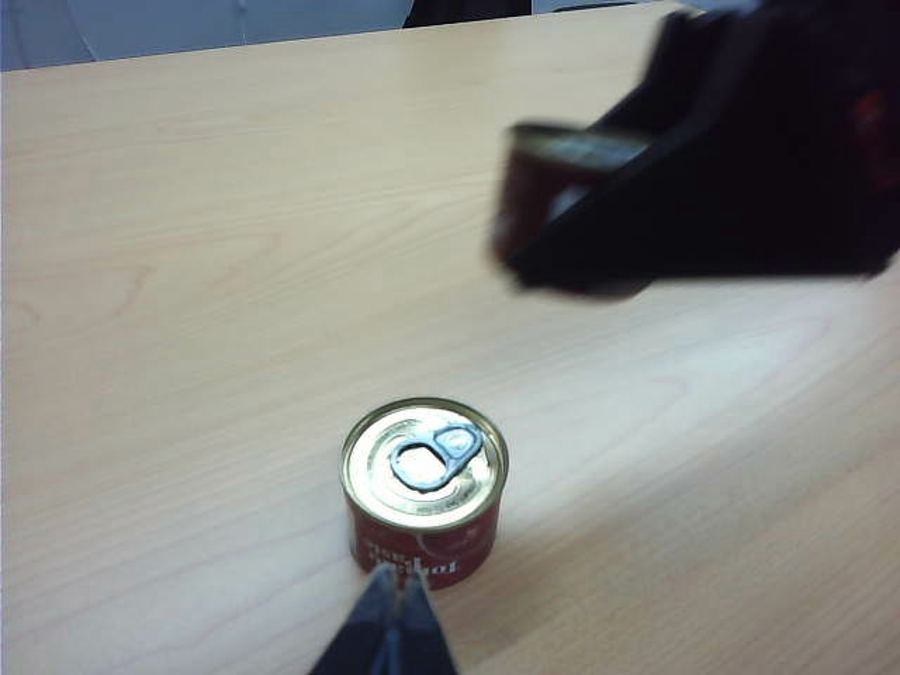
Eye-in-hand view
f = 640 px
Depth to the standing can at x=423, y=487, please.
Options: 196 millimeters | 58 millimeters | 107 millimeters | 361 millimeters
196 millimeters
